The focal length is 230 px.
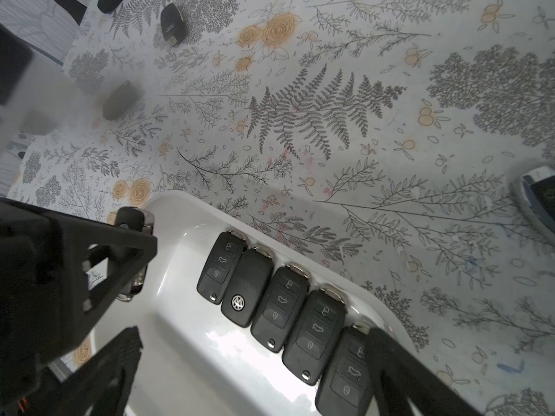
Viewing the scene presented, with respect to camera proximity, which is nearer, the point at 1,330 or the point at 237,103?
the point at 1,330

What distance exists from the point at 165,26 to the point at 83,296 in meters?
0.37

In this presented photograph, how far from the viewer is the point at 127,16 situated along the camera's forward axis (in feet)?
1.31

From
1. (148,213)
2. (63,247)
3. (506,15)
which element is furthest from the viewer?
(506,15)

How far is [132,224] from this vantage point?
0.557ft

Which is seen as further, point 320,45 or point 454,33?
point 320,45

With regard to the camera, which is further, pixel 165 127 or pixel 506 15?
pixel 165 127

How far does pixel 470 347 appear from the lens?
0.18 m

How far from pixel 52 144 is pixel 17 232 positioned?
45.4 centimetres

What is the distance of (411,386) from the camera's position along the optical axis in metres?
0.07

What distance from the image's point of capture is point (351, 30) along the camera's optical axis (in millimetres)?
258

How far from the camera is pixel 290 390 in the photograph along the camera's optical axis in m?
0.20

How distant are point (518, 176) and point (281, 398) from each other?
0.24m

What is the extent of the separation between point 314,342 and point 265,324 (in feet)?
0.13

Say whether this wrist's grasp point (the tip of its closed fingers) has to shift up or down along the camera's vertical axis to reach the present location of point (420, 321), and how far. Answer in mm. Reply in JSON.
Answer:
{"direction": "down", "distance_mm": 29}

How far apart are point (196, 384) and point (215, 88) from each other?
0.32m

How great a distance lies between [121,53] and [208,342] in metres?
0.46

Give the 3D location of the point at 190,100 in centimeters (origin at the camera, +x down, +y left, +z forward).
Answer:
(-13.8, 12.1, 30.9)

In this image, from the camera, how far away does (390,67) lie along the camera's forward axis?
0.778ft

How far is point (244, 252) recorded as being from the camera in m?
0.23

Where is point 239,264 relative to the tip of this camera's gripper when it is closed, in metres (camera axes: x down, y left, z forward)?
(-0.001, 0.027, 0.125)

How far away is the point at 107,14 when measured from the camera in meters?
0.42

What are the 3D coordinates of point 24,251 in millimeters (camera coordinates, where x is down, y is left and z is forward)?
(16, 99, 80)

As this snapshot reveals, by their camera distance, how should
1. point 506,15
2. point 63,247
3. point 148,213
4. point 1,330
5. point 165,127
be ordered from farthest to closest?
point 165,127 → point 506,15 → point 148,213 → point 63,247 → point 1,330

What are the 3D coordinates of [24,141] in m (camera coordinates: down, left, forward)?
(-0.138, 0.560, 0.454)

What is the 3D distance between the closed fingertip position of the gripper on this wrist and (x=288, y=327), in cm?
11.0

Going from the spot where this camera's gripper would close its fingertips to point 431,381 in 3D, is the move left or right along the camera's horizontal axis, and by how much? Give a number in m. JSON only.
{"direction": "right", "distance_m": 0.054}
